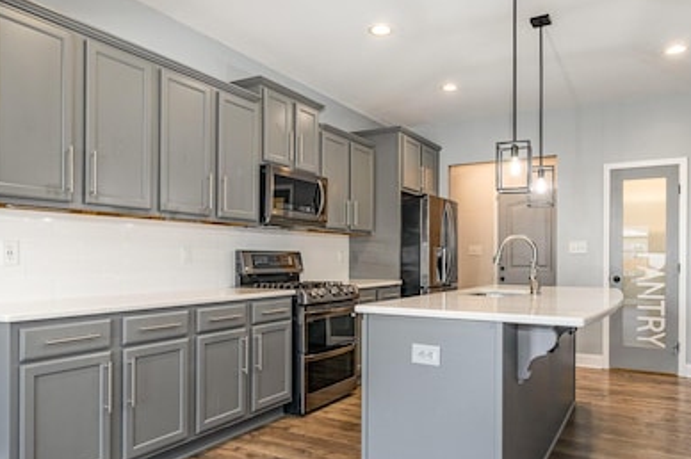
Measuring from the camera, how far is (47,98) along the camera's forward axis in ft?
8.40

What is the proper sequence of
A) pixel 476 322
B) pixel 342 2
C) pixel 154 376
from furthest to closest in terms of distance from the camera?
pixel 342 2, pixel 154 376, pixel 476 322

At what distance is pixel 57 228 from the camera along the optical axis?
2.88 m

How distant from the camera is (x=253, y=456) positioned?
289 cm

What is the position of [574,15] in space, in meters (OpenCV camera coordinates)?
(1.46, -1.36, 3.38)

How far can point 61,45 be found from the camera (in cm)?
263

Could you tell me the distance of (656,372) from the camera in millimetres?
4798

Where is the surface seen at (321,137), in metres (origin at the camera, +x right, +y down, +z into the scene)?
(-0.19, -0.75, 4.45)

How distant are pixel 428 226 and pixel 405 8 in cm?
232

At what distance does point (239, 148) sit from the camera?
3.63 m

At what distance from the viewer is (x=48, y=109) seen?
2.57m

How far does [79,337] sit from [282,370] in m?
1.45

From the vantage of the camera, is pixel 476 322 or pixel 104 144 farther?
pixel 104 144

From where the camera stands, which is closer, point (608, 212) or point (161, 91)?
point (161, 91)

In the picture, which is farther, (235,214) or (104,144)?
(235,214)

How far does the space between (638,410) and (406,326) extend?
2528 millimetres

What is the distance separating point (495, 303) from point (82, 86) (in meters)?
2.26

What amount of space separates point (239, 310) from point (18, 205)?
1248 millimetres

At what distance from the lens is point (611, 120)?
5.15m

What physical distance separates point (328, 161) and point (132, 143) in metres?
1.90

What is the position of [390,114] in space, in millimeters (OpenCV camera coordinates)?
(506, -1235, 5812)

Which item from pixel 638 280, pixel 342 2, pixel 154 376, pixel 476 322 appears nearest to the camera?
pixel 476 322

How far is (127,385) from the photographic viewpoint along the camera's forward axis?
2516mm
